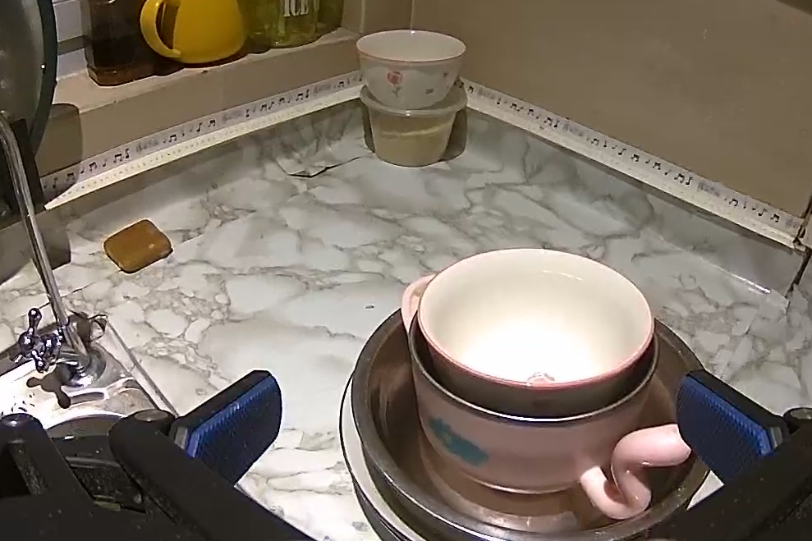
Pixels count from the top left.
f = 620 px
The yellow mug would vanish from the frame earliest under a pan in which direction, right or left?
right
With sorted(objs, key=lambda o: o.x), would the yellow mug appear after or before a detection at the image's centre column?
before
